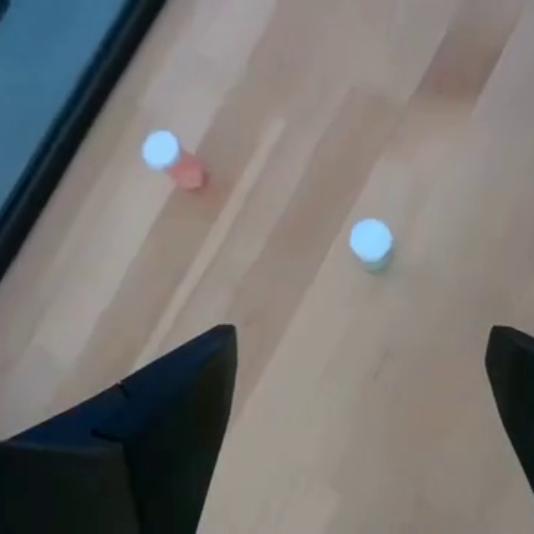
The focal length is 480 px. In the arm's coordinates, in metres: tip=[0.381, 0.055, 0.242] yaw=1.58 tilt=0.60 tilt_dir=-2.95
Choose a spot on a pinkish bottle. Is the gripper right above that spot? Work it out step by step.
Pinkish bottle: at (162, 152)
Spot straight below the gripper: (374, 377)
Error right in the picture ≈ -0.143 m
Error up in the picture ≈ 0.153 m
Picture right, in the arm's axes = (cos(yaw), sin(yaw)) = (cos(1.58), sin(1.58)) = (-0.009, 1.000)
Picture up, in the arm's axes = (-sin(yaw), cos(yaw)) = (-1.000, -0.009)
Move = error right · picture right + error up · picture up = -0.143 · (-0.009, 1.000) + 0.153 · (-1.000, -0.009) = (-0.152, -0.144) m
Target = tip + move = (0.381, 0.055) + (-0.152, -0.144) = (0.229, -0.089) m
Length of the move = √((-0.152)² + (-0.144)²) = 0.209 m
Lined up (within 0.02 m)? 0.209 ≥ 0.02, so no
